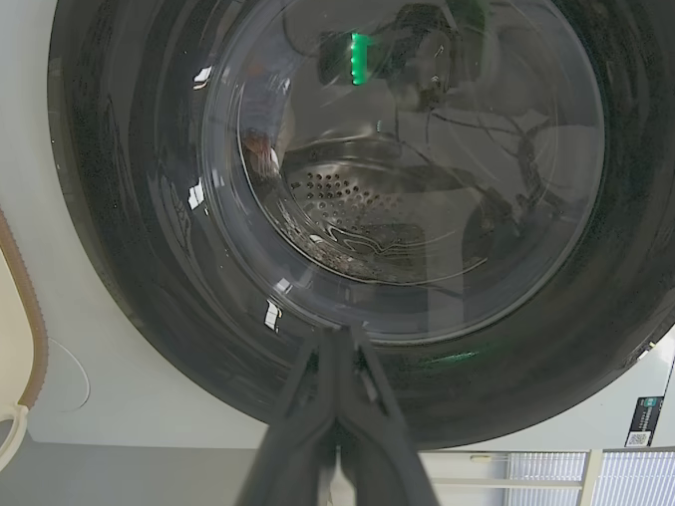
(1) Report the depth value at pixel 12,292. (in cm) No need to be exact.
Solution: Pixel 12,292 is at a depth of 40 centimeters.
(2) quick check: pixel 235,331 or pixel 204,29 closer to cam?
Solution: In the comparison between pixel 235,331 and pixel 204,29, the closer to the camera is pixel 204,29.
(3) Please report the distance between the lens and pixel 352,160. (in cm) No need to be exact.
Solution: The z-distance from the camera to pixel 352,160 is 37 centimeters.
